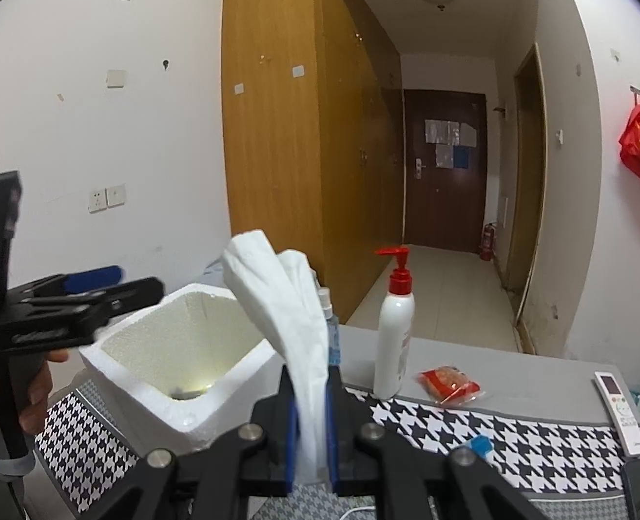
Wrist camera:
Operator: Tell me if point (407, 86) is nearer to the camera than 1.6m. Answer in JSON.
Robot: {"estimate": false}
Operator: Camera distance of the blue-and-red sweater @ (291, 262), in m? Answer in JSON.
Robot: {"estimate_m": null}
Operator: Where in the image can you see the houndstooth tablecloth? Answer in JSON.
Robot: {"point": [504, 433]}
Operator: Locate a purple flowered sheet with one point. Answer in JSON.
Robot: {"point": null}
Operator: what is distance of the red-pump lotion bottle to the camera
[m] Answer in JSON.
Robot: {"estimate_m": 0.330}
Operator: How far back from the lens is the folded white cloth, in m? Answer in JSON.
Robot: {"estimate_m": 0.119}
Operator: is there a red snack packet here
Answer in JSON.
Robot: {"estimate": true}
